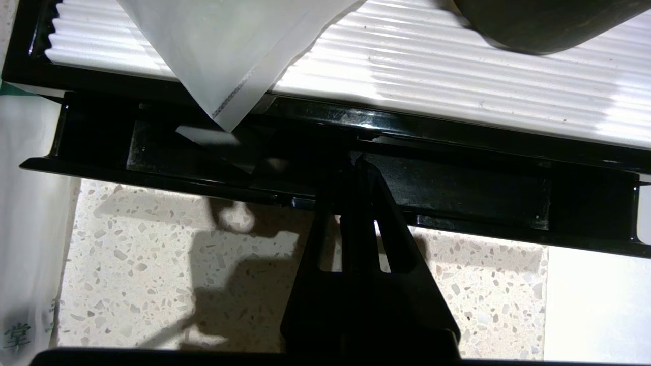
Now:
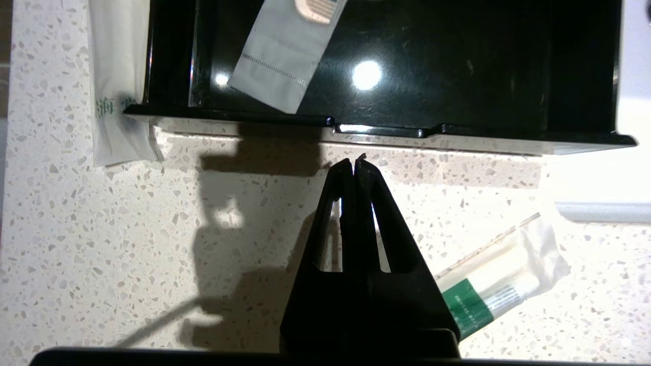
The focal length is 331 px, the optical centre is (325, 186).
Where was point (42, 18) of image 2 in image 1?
out of view
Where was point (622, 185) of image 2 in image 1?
out of view
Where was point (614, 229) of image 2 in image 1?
out of view
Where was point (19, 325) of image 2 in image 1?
out of view
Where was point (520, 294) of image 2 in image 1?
out of view
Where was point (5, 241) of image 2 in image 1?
out of view
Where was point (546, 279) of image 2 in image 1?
out of view
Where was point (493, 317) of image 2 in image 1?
out of view
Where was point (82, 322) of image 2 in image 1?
out of view
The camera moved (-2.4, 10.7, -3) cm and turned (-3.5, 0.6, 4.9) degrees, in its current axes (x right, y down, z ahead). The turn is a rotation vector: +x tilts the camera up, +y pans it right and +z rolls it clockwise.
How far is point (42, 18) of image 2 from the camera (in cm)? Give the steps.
In image 1: out of view, so can't triangulate
Depth ~ 18.8 cm
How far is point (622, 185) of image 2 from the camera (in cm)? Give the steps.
In image 1: out of view, so can't triangulate
Depth ~ 19.5 cm
